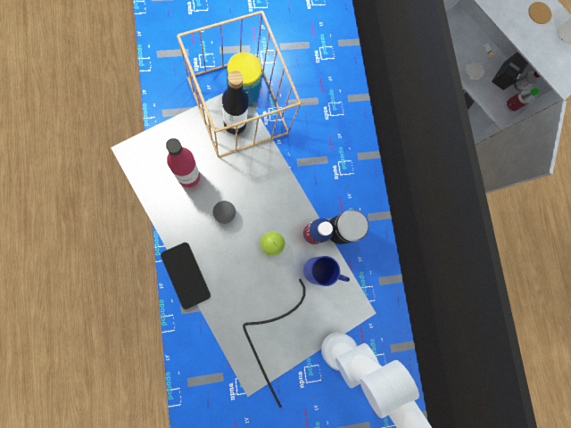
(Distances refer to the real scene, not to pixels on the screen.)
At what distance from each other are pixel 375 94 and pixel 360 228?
668 mm

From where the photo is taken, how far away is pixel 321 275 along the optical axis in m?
0.90

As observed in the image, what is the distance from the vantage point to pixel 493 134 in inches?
68.34

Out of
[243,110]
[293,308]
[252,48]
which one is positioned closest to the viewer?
[243,110]

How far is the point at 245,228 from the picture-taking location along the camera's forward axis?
2.928 ft

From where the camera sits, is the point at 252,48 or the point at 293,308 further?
the point at 252,48

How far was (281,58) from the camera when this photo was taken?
785mm

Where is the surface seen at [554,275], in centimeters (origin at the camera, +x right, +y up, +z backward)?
(143.0, -33.1, -195.6)

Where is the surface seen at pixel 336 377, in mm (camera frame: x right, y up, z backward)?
(125, -401, -872)

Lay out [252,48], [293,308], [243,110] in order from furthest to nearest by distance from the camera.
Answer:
[252,48], [293,308], [243,110]

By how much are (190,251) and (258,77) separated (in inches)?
17.77

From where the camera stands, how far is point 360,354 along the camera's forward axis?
0.72m

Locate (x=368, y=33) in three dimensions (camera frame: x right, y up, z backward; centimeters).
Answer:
(29.4, 64.7, -128.2)

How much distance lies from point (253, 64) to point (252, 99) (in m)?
0.10

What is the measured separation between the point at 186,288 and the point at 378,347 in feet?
1.64

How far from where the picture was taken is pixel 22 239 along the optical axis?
1.59 metres

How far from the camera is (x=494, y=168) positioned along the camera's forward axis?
1.64m

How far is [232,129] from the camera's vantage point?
89.5cm

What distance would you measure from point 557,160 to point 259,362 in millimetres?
2113

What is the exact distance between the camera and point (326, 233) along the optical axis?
2.621 feet

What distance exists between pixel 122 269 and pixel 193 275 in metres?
0.97
